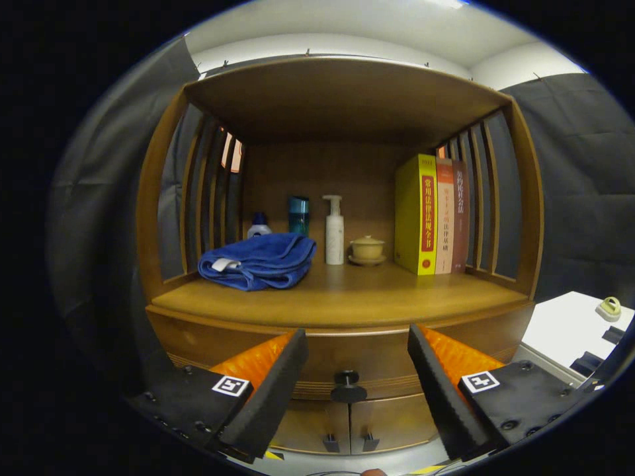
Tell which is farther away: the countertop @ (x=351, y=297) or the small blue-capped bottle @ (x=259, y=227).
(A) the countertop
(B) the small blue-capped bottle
B
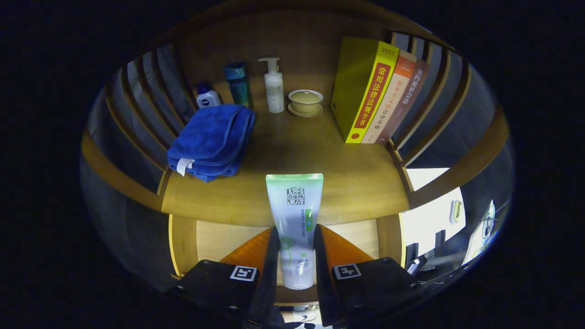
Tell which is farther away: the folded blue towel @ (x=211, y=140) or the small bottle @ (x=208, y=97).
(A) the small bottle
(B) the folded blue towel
A
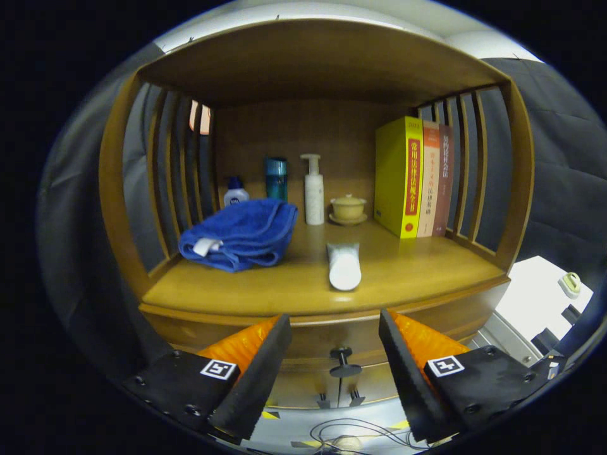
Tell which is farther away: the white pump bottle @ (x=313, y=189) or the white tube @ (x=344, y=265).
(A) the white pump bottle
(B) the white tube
A
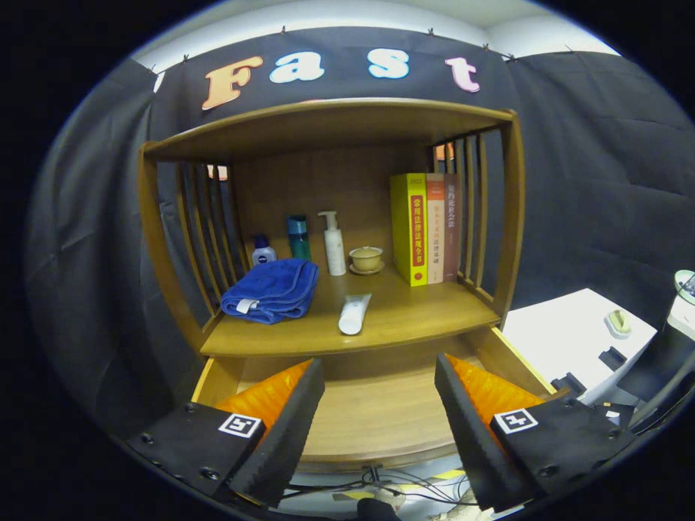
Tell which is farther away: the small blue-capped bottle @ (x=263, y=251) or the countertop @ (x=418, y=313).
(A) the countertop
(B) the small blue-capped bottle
B
